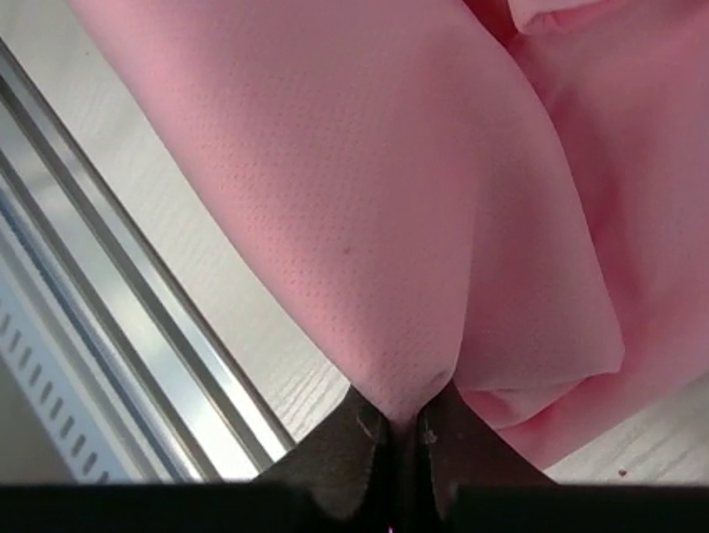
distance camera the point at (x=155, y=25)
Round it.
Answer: Around 14 centimeters.
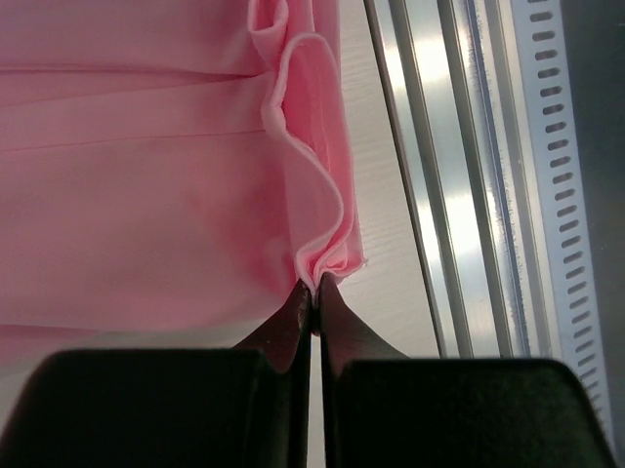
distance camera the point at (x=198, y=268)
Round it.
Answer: Around 17 centimeters.
